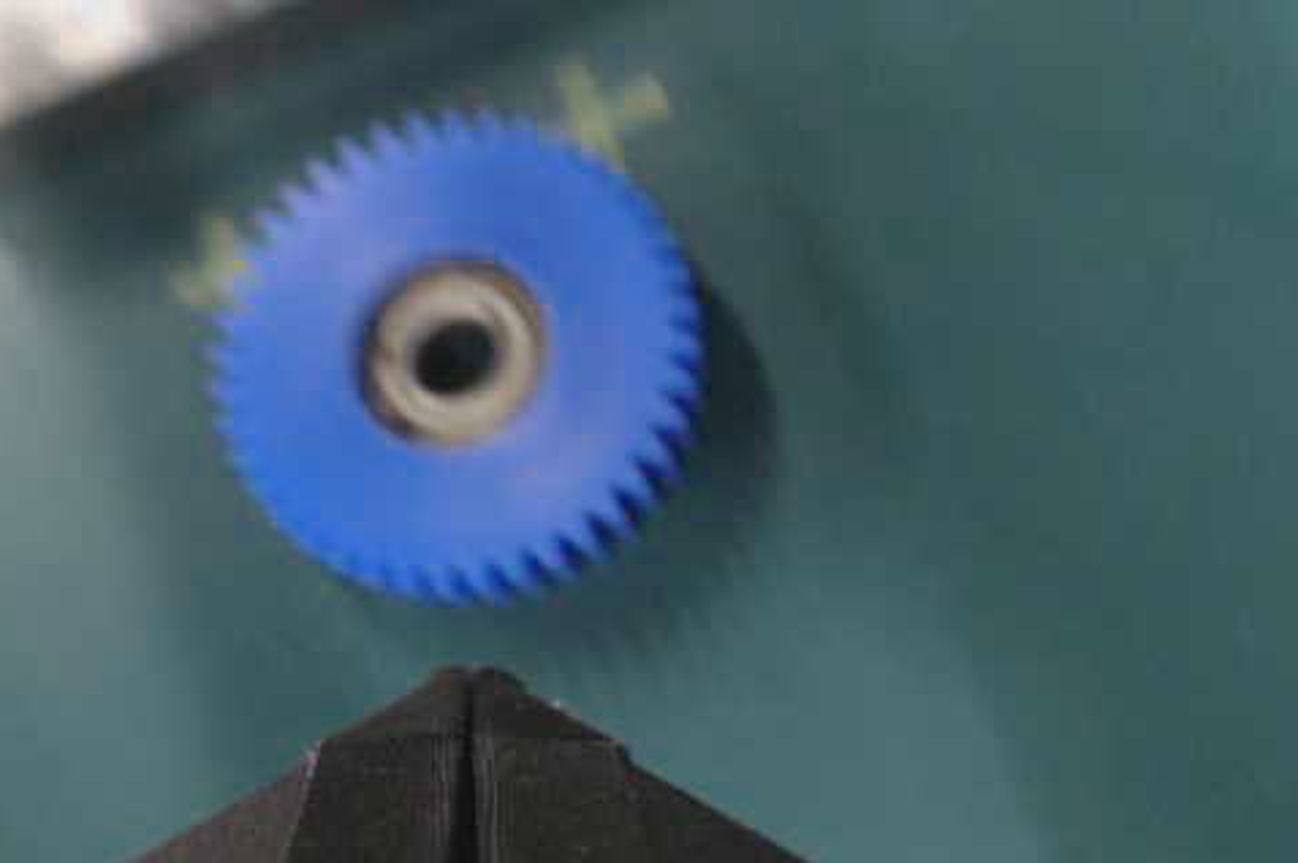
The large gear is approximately 3.3 in in width.
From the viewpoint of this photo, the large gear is 11.9 in away.
